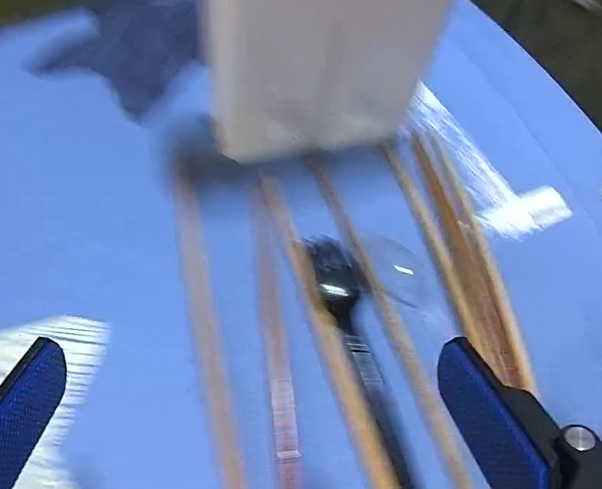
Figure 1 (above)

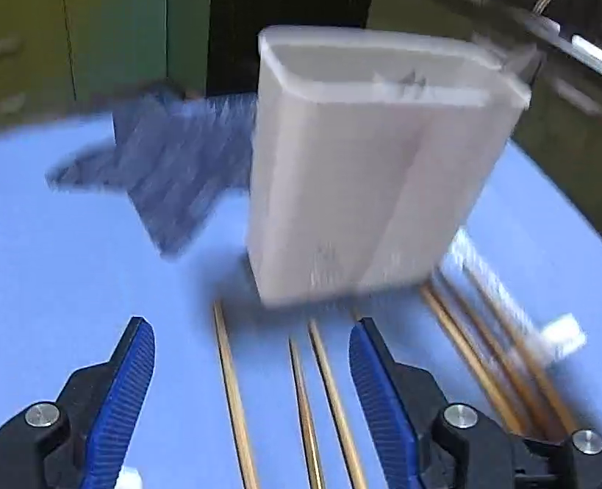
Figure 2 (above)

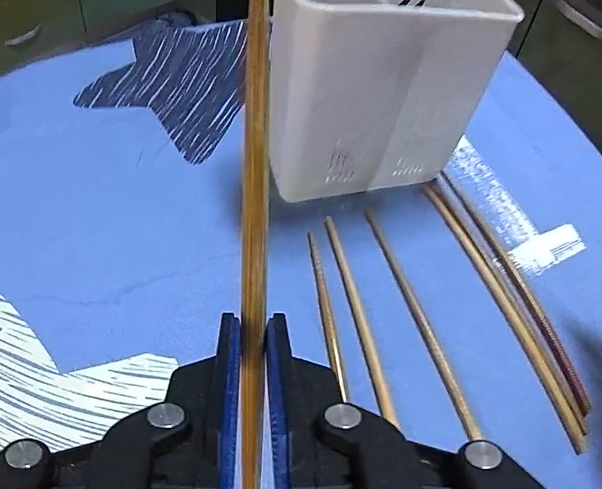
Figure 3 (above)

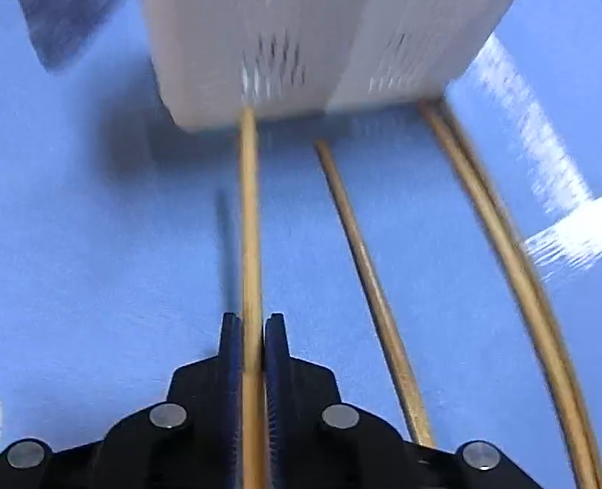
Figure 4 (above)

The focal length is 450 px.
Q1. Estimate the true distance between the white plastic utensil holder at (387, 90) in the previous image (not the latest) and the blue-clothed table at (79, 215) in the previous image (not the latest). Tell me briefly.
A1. Estimated: 22.5 centimeters.

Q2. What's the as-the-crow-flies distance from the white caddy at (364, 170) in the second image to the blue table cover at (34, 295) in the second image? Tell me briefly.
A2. It comes to 22.6 centimeters.

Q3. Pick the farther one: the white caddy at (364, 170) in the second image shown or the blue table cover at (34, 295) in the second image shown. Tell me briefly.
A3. The blue table cover, it's more distant.

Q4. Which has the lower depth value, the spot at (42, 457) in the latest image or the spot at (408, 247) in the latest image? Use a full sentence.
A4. The closer one is the spot at (42, 457) in the latest image.

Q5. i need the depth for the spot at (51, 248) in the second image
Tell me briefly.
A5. That's 29.4 centimeters.

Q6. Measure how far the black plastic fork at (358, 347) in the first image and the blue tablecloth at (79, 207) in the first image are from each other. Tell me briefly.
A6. That's roughly 19.0 centimeters.

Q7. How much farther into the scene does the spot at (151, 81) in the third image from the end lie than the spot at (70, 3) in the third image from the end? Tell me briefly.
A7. Depth difference is 48.3 centimeters.

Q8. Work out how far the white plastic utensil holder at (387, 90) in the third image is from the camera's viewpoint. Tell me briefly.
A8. Somewhere near 24.6 centimeters.

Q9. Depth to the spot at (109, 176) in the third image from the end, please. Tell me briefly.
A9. Roughly 35.5 centimeters.

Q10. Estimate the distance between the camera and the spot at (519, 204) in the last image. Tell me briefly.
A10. Depth: 19.7 centimeters.

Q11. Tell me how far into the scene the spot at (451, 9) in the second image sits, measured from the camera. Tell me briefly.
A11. About 77.4 centimeters from the camera.

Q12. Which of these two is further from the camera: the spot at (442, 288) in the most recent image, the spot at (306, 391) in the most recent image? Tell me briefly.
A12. Probably the spot at (442, 288) in the most recent image.

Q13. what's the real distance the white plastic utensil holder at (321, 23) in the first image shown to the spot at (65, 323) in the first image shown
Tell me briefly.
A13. Just about 21.1 centimeters.

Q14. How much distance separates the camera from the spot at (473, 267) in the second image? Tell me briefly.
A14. About 35.2 centimeters from the camera.

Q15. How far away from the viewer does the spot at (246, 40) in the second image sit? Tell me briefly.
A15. Roughly 127.8 centimeters.

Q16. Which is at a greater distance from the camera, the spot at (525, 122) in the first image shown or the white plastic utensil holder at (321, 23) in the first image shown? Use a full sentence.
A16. It would be the spot at (525, 122) in the first image shown.

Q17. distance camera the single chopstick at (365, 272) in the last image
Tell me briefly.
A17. That's 17.4 centimeters.

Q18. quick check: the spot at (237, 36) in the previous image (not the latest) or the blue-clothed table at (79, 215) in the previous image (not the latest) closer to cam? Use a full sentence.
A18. It looks like the blue-clothed table at (79, 215) in the previous image (not the latest) is nearer.

